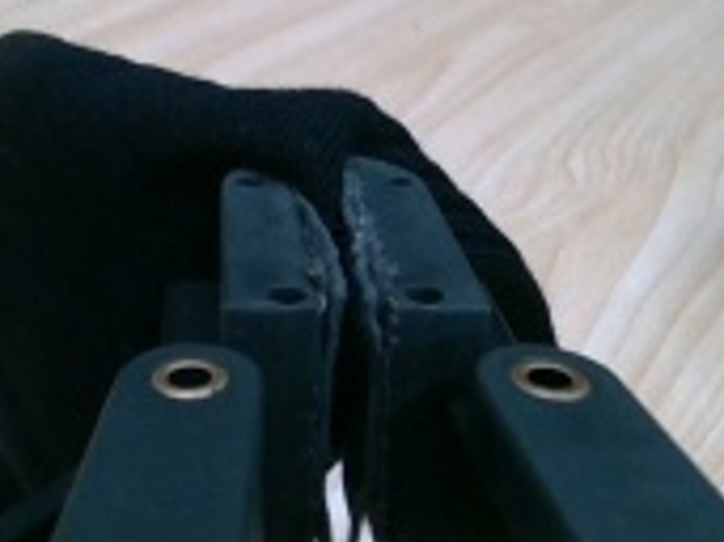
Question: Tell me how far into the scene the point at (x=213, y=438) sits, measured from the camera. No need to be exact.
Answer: ~66mm

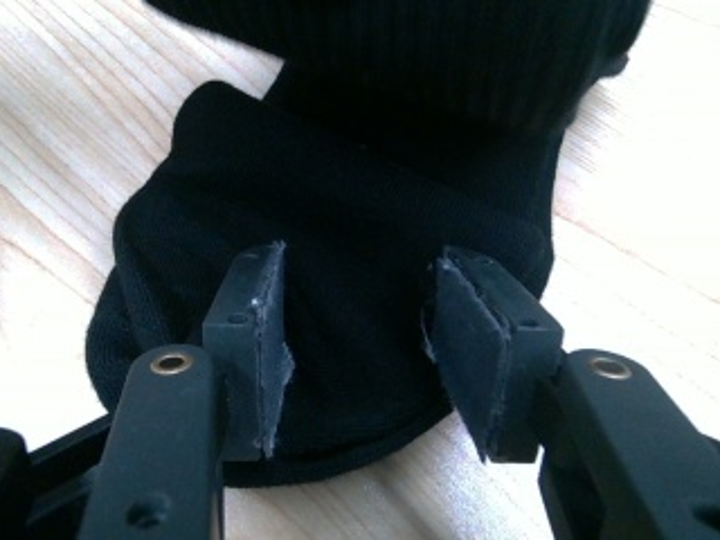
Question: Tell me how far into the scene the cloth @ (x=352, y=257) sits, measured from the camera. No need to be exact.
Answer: ~106mm

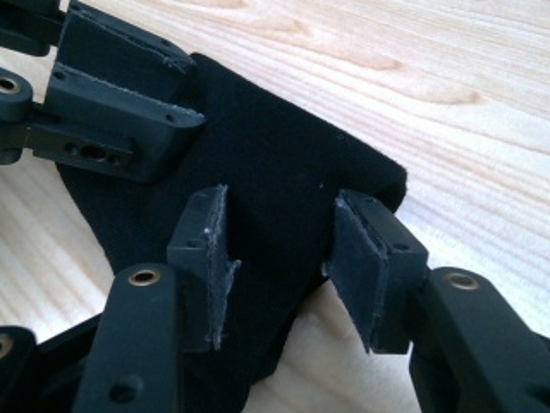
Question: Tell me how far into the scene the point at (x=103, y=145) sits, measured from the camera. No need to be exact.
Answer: ~88mm

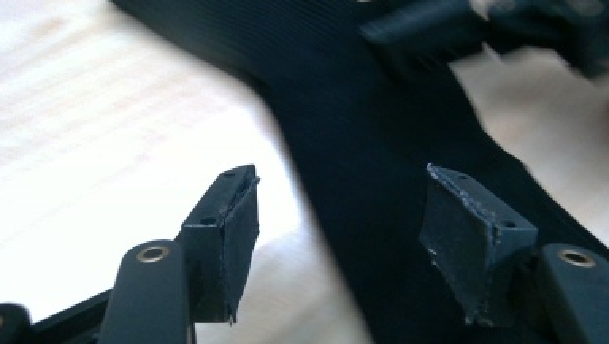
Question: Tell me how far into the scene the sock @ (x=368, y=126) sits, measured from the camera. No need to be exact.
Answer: ~140mm

